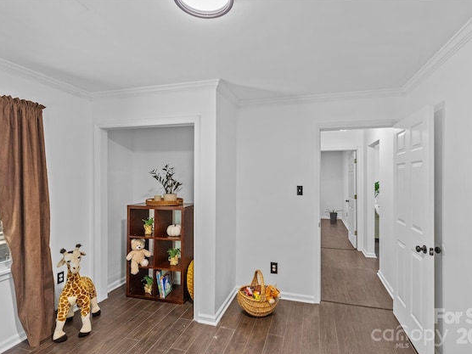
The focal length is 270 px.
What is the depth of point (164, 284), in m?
3.049
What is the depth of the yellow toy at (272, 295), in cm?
272.8
